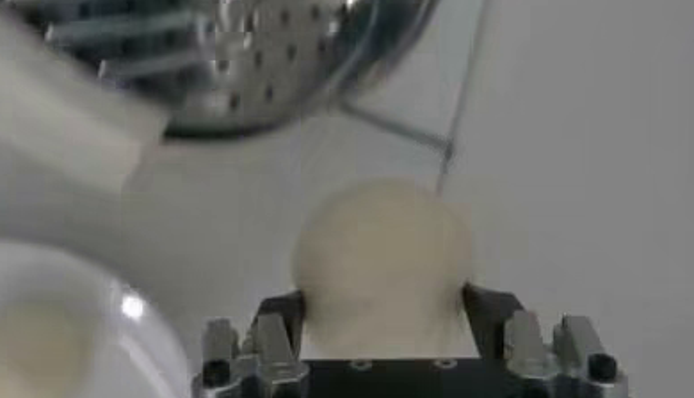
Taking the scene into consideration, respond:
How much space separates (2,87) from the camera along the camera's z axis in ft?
0.83

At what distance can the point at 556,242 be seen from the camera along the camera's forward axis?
0.66 metres

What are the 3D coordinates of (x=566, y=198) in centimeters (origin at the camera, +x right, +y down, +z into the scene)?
(25.2, -0.1, 66.5)

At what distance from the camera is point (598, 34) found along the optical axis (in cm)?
64.5

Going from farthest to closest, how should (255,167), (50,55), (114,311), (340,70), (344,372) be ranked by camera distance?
(255,167), (114,311), (340,70), (50,55), (344,372)

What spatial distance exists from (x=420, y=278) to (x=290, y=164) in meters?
0.32

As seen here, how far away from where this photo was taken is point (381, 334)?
0.759 feet

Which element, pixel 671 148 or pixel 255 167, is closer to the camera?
pixel 255 167

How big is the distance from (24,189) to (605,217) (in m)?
0.58

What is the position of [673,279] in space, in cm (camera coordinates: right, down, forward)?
(37.8, 9.4, 67.1)

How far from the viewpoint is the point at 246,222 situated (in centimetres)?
51.3

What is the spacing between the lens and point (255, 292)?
51.5 cm

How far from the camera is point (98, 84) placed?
272 mm

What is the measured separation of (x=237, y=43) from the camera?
1.204 feet

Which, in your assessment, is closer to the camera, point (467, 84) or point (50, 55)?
point (50, 55)

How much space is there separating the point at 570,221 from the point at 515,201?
7.0cm
